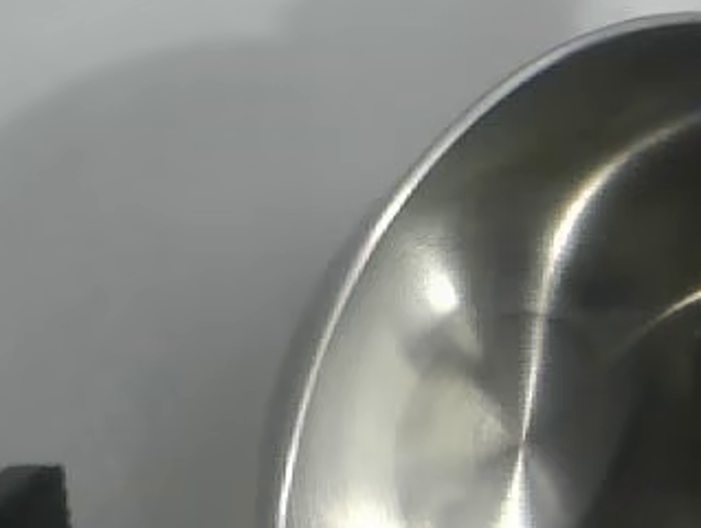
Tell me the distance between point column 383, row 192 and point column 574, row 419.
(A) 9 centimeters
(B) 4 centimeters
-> (A)
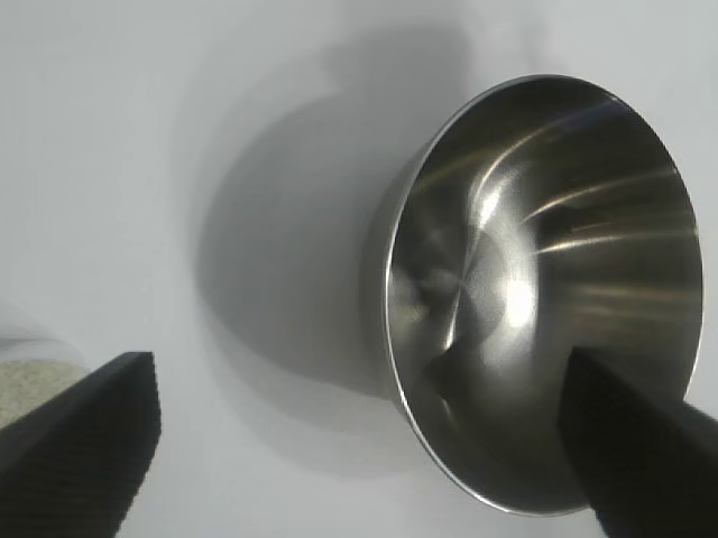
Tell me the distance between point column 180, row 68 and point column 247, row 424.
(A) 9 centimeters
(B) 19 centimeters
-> (B)
